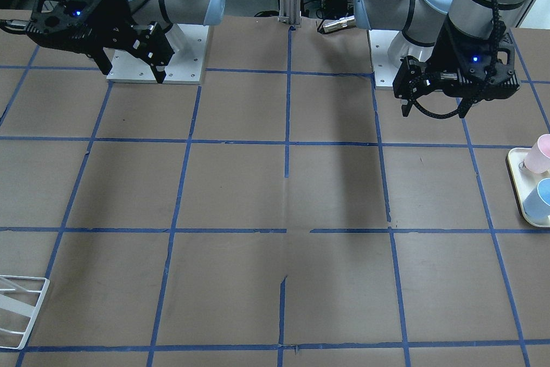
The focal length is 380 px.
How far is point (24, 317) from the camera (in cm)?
73.1
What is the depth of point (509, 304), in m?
0.797
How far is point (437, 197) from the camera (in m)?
0.911
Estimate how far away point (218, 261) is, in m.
0.813
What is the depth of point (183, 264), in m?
0.802
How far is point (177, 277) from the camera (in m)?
0.795
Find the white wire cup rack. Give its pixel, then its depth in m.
(2, 310), 0.735 m
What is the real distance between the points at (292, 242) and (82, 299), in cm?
43.6
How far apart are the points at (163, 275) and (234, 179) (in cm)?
26.2
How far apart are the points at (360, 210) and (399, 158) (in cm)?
18.3
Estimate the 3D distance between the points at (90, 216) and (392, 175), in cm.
71.0
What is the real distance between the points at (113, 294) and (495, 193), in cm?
88.6
